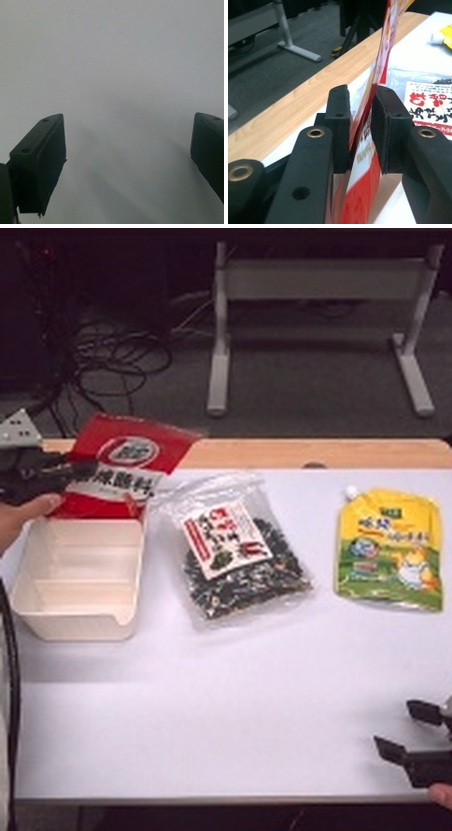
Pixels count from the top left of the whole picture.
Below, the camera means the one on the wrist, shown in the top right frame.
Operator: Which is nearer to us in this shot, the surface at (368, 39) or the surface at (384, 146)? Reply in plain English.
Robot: The surface at (384, 146) is in front.
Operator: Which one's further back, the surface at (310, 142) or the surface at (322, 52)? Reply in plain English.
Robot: My answer is the surface at (322, 52).
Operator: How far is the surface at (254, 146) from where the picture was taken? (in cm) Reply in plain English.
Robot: 29.9cm, roughly.
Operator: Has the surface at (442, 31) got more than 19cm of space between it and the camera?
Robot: Yes
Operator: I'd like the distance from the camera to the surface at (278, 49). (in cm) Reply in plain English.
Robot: That's 186.4cm.
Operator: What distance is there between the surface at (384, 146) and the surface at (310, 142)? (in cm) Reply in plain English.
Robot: The distance is about 3.2cm.
